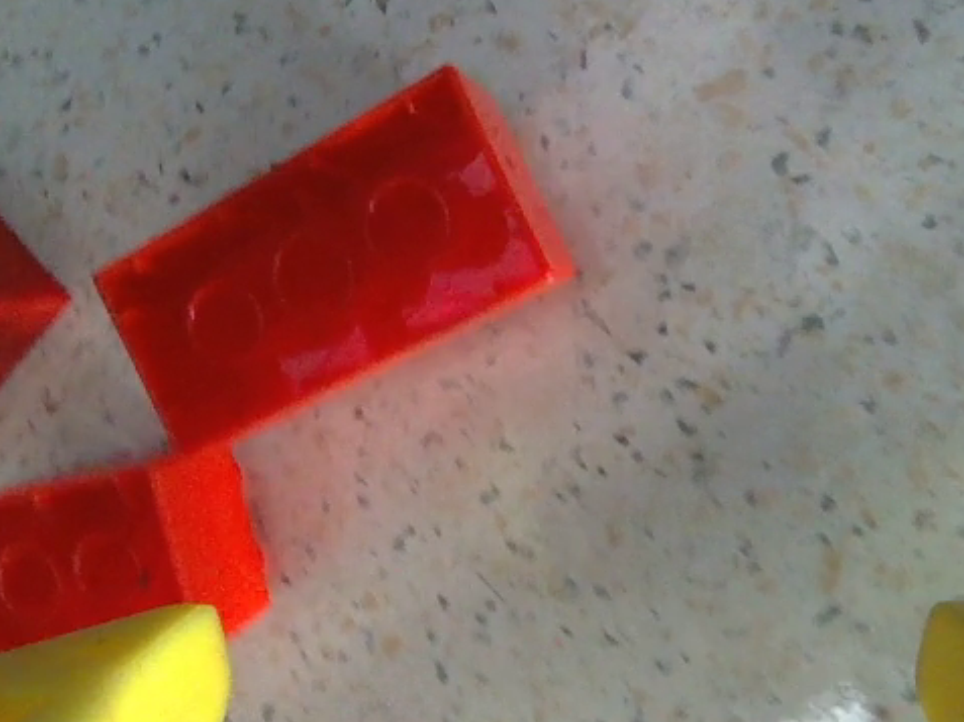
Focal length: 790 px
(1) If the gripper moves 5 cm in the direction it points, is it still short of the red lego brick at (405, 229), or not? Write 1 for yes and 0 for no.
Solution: 0
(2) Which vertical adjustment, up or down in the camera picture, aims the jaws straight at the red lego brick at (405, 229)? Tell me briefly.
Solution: Up.
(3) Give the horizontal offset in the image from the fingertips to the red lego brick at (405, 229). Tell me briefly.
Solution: I'd say 2.2 cm to the left.
